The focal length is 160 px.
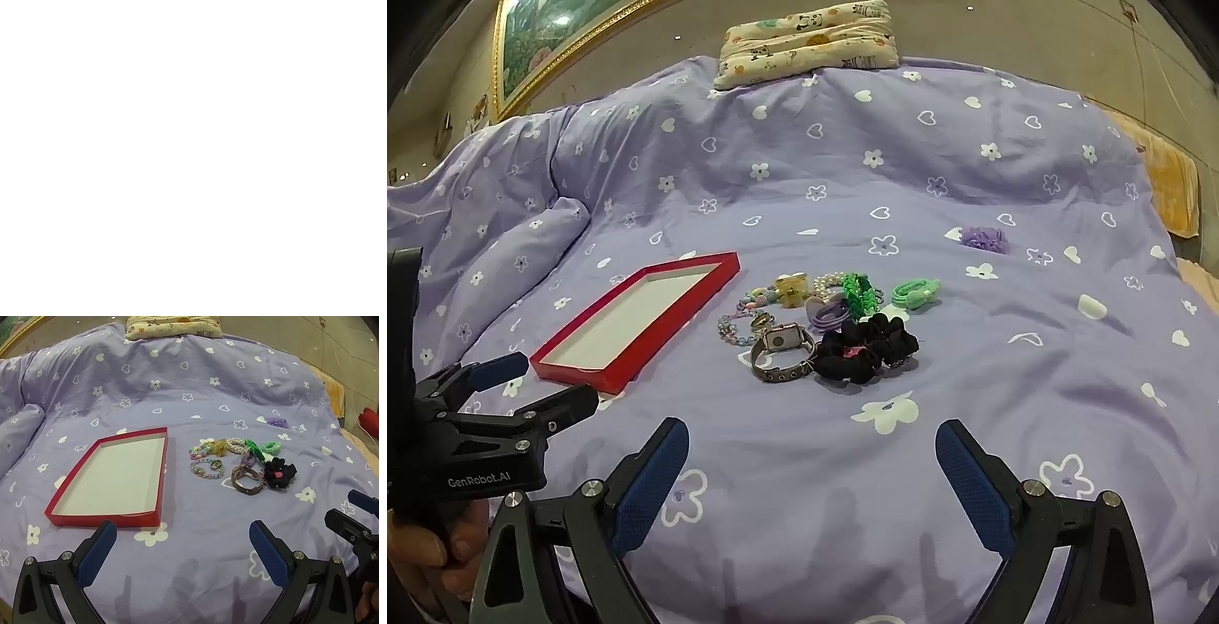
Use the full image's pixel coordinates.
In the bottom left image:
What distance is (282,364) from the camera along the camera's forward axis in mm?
560

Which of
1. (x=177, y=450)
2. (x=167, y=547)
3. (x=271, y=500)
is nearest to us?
(x=167, y=547)

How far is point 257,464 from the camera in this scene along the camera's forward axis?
0.314 metres

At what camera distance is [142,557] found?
14.9 centimetres

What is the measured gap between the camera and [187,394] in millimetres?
583

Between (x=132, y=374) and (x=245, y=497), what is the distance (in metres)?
0.596

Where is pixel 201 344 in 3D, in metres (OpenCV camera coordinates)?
(0.058, -0.545, 0.534)

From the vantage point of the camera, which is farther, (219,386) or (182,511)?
(219,386)

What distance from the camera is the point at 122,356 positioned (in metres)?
0.473

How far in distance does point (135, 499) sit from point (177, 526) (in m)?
0.089

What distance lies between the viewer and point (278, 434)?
42.2cm

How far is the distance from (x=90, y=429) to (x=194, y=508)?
19.01 inches

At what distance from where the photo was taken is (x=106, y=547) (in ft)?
0.271

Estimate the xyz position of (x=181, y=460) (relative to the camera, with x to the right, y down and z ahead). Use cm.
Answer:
(-1.7, -1.8, 32.5)

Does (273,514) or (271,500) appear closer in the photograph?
(273,514)

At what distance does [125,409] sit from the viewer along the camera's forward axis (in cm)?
53.1

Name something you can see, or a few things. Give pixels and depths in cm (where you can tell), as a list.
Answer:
- yellowish clip [217, 447]: 33.3 cm
- shallow red box [108, 477]: 29.6 cm
- pastel bead bracelets [206, 466]
- green braided band [255, 450]
- wristwatch [246, 479]: 27.1 cm
- pearl bracelet [235, 446]

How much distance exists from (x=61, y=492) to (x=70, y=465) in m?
0.121
